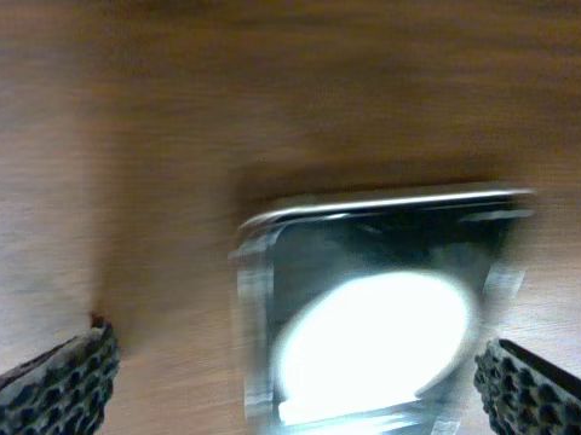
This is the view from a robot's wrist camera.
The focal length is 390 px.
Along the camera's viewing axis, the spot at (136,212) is 8 cm out.
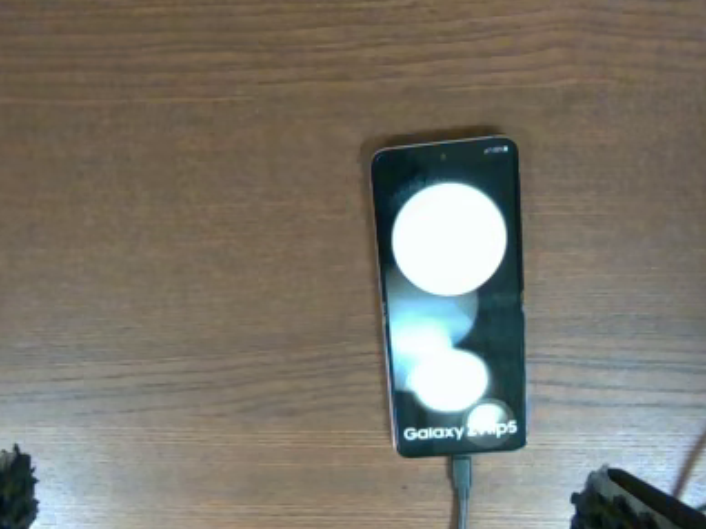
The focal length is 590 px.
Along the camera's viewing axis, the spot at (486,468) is 33 cm out.
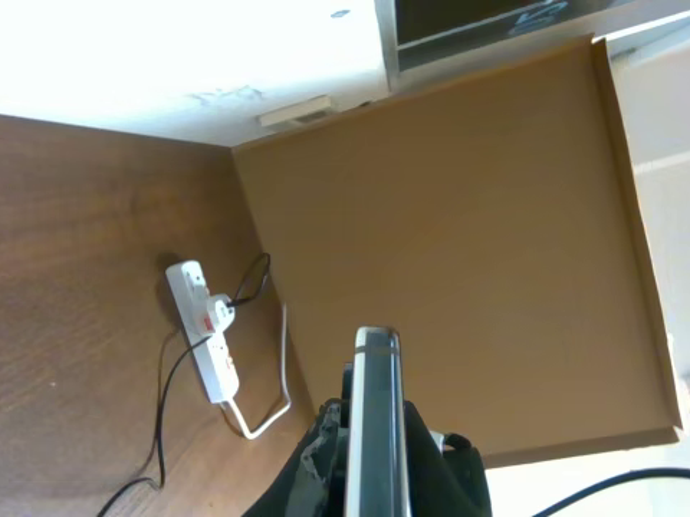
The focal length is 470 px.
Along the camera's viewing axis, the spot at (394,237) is 99 cm out.
